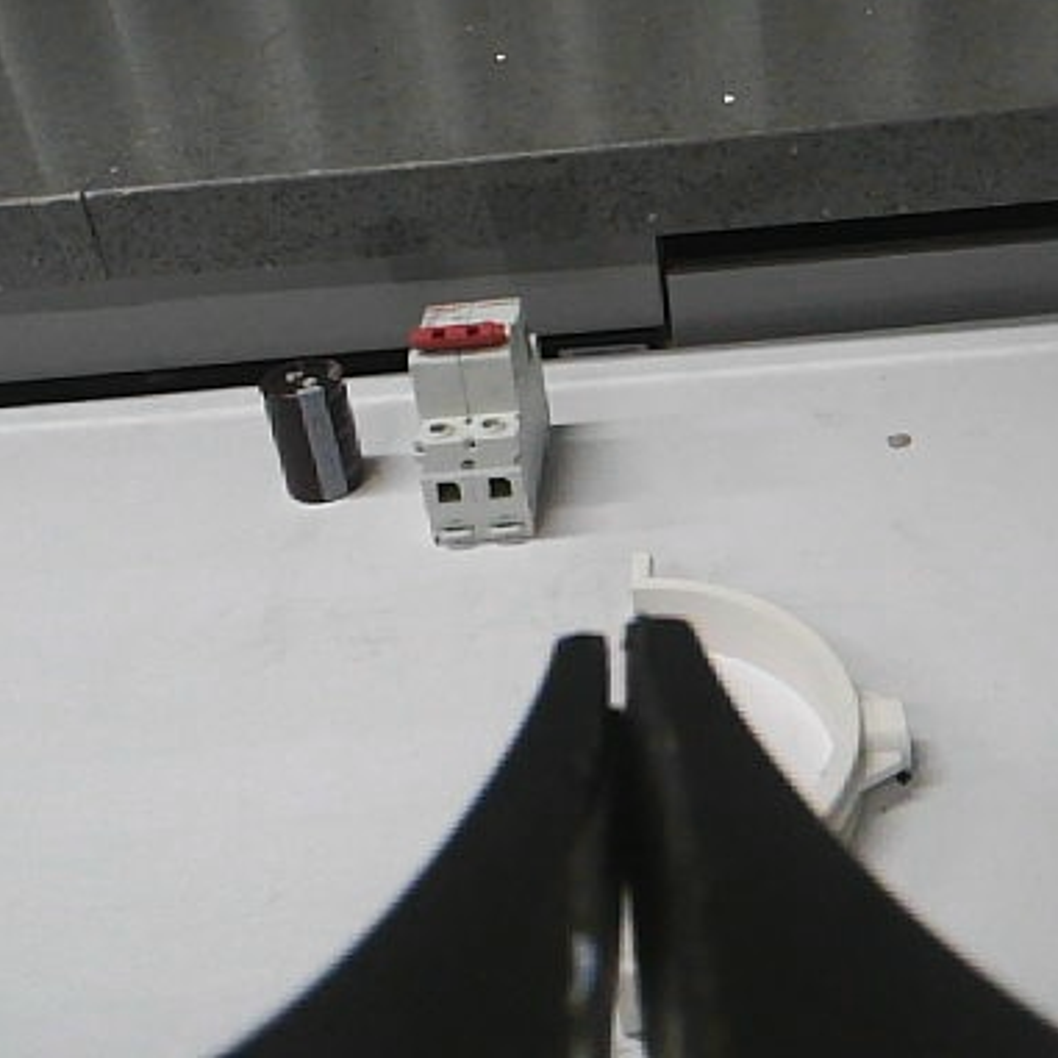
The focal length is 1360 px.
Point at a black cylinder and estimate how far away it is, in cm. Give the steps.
Pixel: (301, 392)
Opposite edges: (297, 361), (331, 498)
Size in pixels = sqrt((331 - 297)**2 + (498 - 361)**2) = 141 px
Real size ~ 5.2 cm
Depth = focal length * real size / size in pixels = 1360 * 5.2 / 141 = 50.2 cm
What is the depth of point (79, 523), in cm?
51.4
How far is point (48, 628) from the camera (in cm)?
45.6
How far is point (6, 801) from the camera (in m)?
0.384
